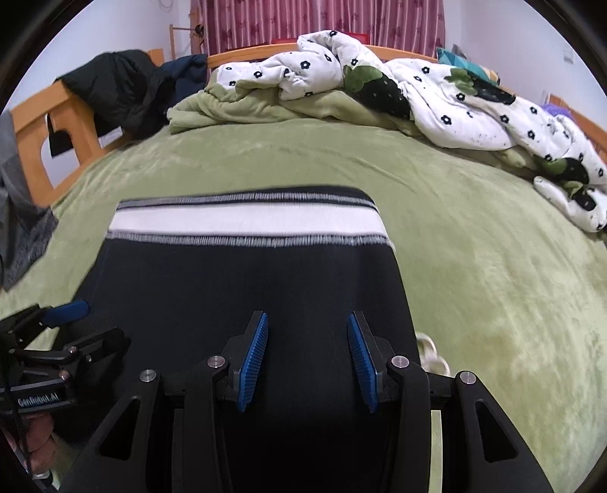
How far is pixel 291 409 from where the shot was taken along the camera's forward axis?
0.318ft

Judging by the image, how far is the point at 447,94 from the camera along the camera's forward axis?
0.412 metres

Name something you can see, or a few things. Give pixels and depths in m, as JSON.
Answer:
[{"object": "green bed cover", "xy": [493, 273], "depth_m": 0.206}, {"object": "crumpled white flowered quilt", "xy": [436, 95], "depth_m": 0.416}]

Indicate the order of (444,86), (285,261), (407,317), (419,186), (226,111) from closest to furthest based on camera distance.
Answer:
(407,317) < (285,261) < (419,186) < (444,86) < (226,111)

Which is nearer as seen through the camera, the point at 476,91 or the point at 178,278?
the point at 178,278

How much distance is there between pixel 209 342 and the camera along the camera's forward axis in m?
0.127

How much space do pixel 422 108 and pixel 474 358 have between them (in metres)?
0.534

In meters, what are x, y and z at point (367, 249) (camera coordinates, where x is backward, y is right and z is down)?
(-0.150, 0.039, -0.006)

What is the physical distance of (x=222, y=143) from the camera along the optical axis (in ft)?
1.523

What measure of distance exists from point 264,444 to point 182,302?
10.6cm

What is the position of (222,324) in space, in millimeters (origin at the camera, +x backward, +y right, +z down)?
(-133, -52, 40)

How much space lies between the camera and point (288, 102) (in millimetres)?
535

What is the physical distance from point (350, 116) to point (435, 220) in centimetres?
40.4

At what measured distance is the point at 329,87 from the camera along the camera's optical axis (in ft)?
1.599

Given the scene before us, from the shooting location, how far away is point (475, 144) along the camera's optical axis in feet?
1.303

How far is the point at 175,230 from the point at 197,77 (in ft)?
3.004

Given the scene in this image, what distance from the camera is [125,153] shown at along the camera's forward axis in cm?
54.6

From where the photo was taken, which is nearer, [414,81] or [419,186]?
[419,186]
